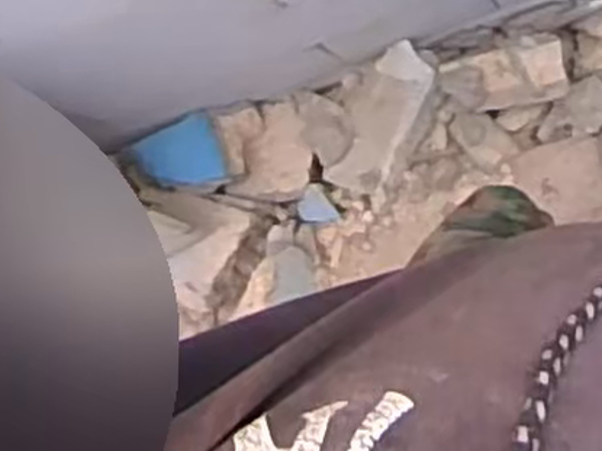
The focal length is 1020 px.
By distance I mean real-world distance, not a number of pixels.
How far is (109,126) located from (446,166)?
1.647 ft

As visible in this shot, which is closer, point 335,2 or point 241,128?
point 335,2

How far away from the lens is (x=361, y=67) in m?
1.601

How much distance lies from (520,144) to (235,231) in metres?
0.443

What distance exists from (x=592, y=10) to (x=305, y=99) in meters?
0.465

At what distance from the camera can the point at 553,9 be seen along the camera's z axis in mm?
1546

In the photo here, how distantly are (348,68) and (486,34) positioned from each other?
229 mm

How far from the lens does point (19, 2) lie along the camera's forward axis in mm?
1054

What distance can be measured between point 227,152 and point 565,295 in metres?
1.201

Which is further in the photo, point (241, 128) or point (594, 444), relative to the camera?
point (241, 128)

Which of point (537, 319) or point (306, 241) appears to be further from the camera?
point (306, 241)

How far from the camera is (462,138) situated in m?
1.520

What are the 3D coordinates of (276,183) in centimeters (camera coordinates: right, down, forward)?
(-3.8, -6.7, 160.0)

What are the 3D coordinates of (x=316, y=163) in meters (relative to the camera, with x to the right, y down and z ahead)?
(0.025, -0.097, 1.570)

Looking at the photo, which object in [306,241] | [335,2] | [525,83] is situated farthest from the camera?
[306,241]

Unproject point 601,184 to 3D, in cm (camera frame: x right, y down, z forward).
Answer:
(44.7, -6.1, 149.6)

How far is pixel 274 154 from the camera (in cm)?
161.4

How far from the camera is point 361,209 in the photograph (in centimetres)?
154.9

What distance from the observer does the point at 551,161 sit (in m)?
1.498

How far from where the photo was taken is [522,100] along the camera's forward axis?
4.678ft

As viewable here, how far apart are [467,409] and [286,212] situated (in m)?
1.298

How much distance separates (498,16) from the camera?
5.152 feet

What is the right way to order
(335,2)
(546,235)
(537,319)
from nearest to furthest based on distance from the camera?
(537,319)
(546,235)
(335,2)
